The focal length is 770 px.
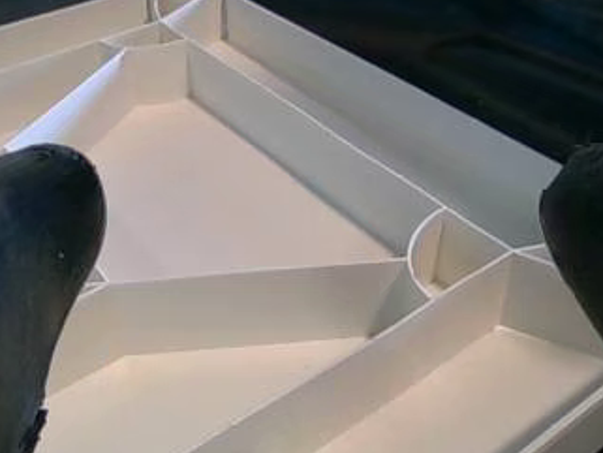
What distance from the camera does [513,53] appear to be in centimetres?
41.1

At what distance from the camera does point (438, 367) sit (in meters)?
0.218

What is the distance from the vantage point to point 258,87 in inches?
12.59

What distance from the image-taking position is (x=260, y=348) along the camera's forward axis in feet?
0.765

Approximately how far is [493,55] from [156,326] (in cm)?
26.4

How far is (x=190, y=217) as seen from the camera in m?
0.292

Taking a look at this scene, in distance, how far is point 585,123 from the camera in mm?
356

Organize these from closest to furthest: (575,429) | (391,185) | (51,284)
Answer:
(51,284) → (575,429) → (391,185)

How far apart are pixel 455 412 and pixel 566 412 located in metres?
0.028

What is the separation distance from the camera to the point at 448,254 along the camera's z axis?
0.812ft

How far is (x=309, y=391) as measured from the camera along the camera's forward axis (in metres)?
0.196

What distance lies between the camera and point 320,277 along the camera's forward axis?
9.20 inches

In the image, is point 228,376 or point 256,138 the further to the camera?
point 256,138

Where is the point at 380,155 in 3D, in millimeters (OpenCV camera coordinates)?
(32, -29, 311)

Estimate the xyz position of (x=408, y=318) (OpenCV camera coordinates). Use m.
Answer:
(0.028, 0.024, 0.209)

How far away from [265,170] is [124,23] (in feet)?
0.473

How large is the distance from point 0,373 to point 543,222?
0.072 metres

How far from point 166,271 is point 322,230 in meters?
0.057

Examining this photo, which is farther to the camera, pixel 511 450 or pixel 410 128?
pixel 410 128

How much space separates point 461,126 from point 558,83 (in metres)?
0.116

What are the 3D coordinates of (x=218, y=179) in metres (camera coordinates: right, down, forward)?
(-0.033, -0.019, 0.309)

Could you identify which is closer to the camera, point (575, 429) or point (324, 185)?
point (575, 429)

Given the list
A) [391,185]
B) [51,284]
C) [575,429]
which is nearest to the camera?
[51,284]
